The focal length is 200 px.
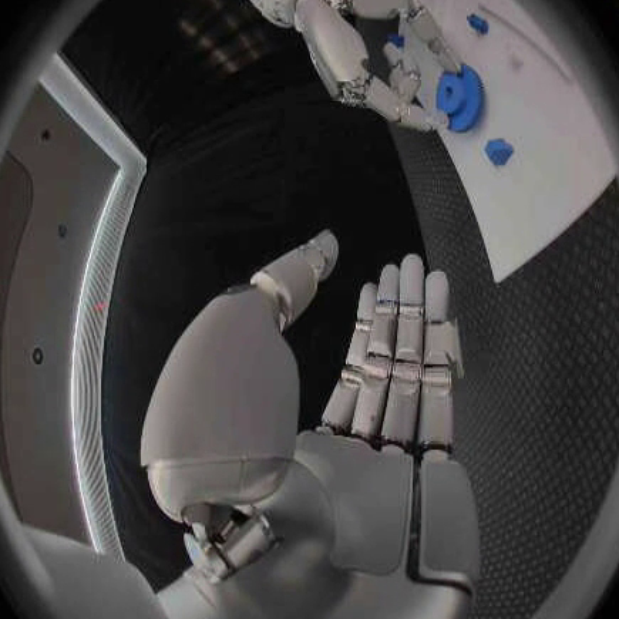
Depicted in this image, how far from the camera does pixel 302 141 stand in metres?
0.806

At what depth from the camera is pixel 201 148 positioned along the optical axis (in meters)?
1.110

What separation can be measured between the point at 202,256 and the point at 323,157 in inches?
26.22

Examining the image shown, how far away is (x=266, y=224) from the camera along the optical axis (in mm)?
778

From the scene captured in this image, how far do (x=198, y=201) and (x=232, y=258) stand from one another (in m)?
0.488

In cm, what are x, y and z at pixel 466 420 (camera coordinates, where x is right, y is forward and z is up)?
(21.3, 19.4, -11.8)

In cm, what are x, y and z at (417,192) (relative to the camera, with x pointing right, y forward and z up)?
(18.9, 29.0, 16.7)

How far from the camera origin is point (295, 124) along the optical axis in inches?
33.60

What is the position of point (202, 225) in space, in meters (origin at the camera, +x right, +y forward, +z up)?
(-0.559, 0.901, 0.359)

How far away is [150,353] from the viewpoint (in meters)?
0.822

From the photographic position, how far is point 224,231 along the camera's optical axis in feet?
2.774

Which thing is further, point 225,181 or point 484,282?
point 225,181

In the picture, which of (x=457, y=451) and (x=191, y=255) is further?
(x=191, y=255)

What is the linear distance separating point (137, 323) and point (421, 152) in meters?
1.411

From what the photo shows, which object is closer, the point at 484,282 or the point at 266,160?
the point at 484,282

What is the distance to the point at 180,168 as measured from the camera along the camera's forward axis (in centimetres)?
112.4

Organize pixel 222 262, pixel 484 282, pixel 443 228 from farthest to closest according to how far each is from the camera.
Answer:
1. pixel 222 262
2. pixel 443 228
3. pixel 484 282

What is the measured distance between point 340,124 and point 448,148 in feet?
2.609

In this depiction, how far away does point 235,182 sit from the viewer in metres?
0.905

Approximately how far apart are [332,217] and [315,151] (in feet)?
1.066

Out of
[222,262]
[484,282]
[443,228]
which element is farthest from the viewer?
[222,262]

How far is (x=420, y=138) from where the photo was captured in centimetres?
25.3

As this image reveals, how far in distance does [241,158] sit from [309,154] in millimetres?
435
